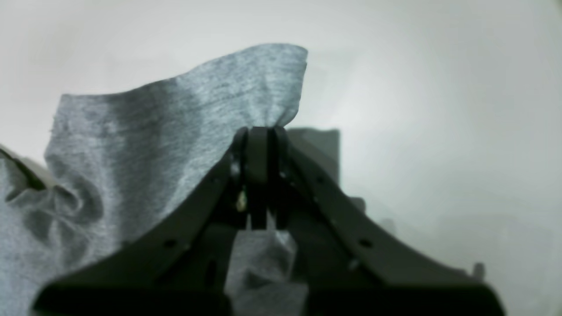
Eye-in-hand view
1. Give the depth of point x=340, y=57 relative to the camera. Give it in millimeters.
Around 105 mm.
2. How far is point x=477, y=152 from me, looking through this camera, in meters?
Around 0.100 m.
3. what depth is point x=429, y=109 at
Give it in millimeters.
Somewhere near 101 mm.
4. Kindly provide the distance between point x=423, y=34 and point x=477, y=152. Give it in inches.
2.1 in or so.
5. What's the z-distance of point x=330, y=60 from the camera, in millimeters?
It's roughly 106 mm from the lens.
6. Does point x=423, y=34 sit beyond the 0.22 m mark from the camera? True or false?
false
